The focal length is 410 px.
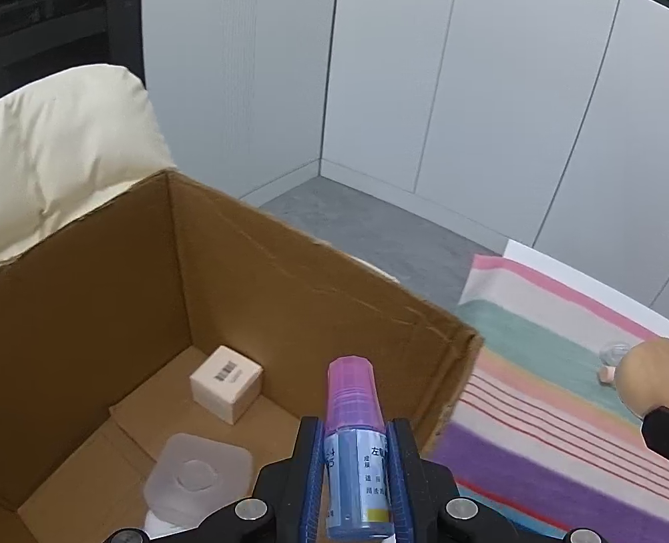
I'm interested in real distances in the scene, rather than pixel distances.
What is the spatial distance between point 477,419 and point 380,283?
205 millimetres

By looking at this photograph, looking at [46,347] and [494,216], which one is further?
[494,216]

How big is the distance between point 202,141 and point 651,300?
1.486 metres

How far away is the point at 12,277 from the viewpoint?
0.216 metres

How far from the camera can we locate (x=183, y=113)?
100.7cm

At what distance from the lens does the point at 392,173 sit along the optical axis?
4.841ft

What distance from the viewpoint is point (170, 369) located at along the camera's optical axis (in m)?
0.408

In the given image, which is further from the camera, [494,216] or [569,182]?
[494,216]

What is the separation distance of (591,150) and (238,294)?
1119 millimetres

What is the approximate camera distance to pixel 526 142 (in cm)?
111.3

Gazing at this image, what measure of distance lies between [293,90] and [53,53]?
1654 mm

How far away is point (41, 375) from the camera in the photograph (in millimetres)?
262

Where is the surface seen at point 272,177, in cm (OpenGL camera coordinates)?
(-22.6, 34.3, -145.2)

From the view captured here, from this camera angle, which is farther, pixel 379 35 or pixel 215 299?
pixel 379 35

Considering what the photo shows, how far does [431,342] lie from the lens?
0.240 meters

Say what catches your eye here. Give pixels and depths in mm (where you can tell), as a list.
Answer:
- clear plastic container [195, 473]
- pink cap [352, 395]: 116 mm
- open cardboard box [40, 291]: 242 mm
- small white barcode box [226, 383]: 356 mm

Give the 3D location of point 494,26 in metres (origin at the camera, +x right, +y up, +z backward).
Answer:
(0.451, 0.740, -0.984)

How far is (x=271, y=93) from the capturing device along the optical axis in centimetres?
124.3
